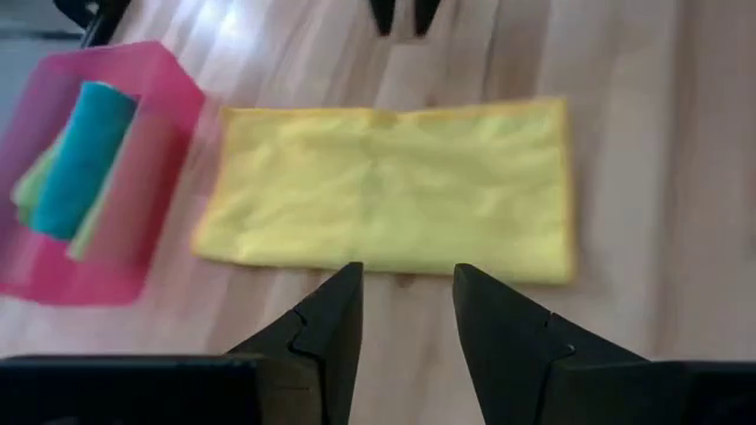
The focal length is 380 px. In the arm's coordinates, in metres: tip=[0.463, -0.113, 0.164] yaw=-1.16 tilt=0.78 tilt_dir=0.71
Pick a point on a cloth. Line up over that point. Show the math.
Cloth: at (414, 193)
Where the gripper would land: (468, 332)
Gap right in the image ≈ -0.033 m
Gap up in the image ≈ 0.107 m
Image right, in the arm's axes = (cos(yaw), sin(yaw)) = (cos(-1.16), sin(-1.16)) = (0.399, -0.917)
Image up, in the arm's axes = (-sin(yaw), cos(yaw)) = (0.917, 0.399)
Move = gap right · image right + gap up · image up = -0.033 · (0.399, -0.917) + 0.107 · (0.917, 0.399) = (0.085, 0.073) m
Target = tip + move = (0.463, -0.113) + (0.085, 0.073) = (0.548, -0.040) m
Length of the move = √(0.085² + 0.073²) = 0.112 m
Lined up already (within 0.02 m)? 0.112 ≥ 0.02, so no
